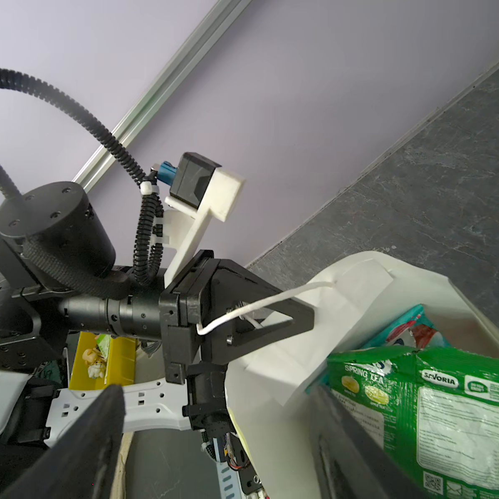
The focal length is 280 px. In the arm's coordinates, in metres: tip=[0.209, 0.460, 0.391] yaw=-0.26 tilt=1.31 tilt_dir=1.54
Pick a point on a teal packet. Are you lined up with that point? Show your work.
Teal packet: pixel (416, 321)
Where the gripper would land if lowered straight down: (405, 469)
Gap right in the picture ≈ 0.056 m
Gap up in the picture ≈ 0.089 m
Picture right, in the arm's axes = (cos(yaw), sin(yaw)) = (cos(-0.26), sin(-0.26)) = (0.966, -0.257)
Picture up, in the arm's axes = (-sin(yaw), cos(yaw)) = (0.257, 0.966)
Move = gap right · picture right + gap up · picture up = 0.056 · (0.966, -0.257) + 0.089 · (0.257, 0.966) = (0.077, 0.072) m
Target = tip + move = (0.209, 0.460) + (0.077, 0.072) = (0.286, 0.532) m
Distance to move = √(0.077² + 0.072²) = 0.105 m
Lined up (within 0.02 m)? 0.105 ≥ 0.02, so no
